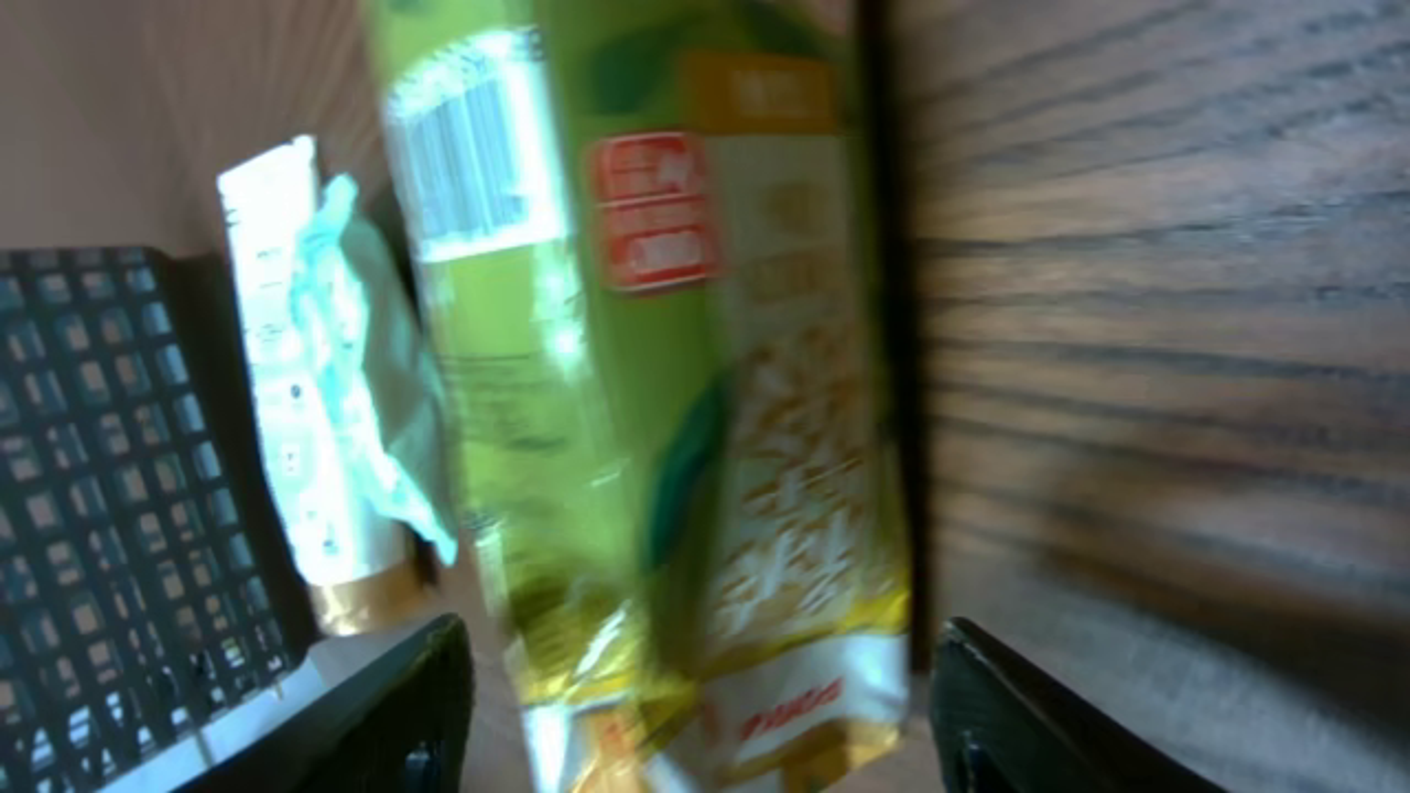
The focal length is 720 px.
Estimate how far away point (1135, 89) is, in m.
0.078
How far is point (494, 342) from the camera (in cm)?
7.7
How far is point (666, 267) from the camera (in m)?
0.076
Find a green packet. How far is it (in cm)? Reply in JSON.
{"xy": [628, 146], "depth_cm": 7.4}
